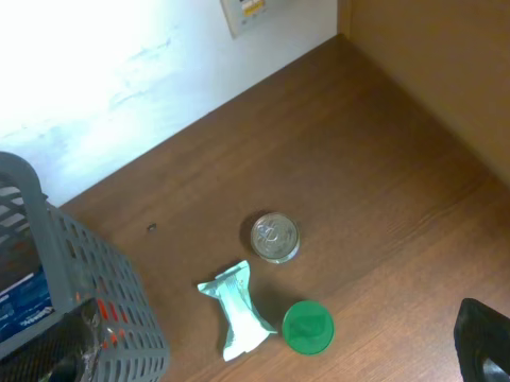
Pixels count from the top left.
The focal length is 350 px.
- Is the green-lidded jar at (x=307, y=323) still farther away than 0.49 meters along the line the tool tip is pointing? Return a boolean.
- false
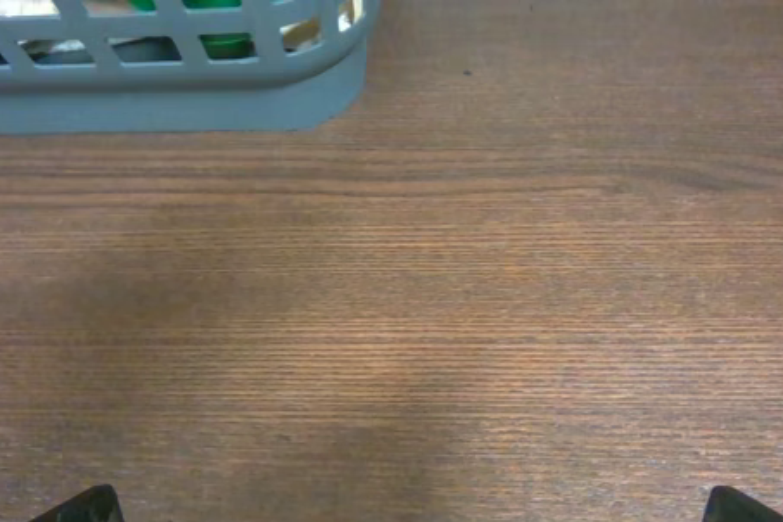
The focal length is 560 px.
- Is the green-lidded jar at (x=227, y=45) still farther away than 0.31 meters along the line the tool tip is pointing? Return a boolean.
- false
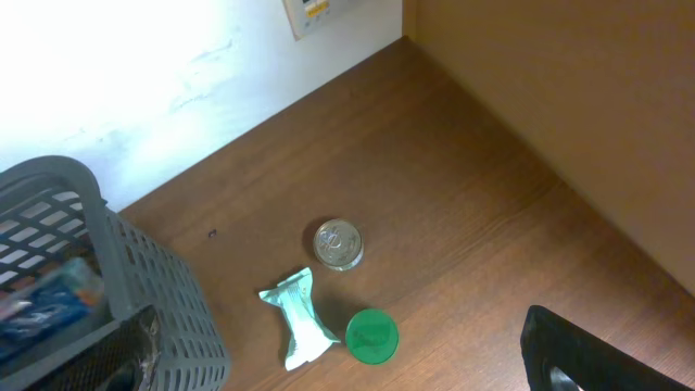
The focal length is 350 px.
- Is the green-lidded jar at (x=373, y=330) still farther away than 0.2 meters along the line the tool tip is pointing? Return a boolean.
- true
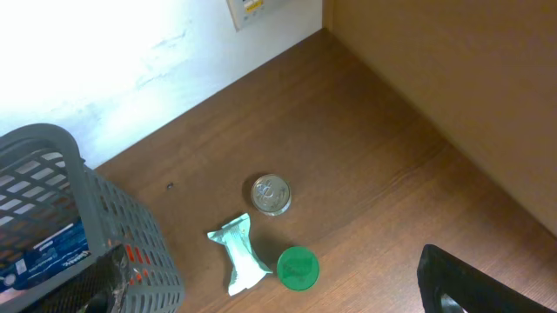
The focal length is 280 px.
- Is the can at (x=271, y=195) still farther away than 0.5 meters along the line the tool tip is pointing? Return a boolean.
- false
